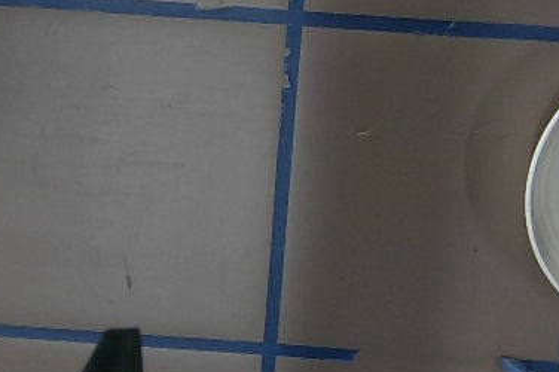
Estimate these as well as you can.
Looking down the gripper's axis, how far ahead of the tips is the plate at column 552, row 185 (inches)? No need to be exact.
12 inches.

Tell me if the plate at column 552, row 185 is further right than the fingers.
Yes.

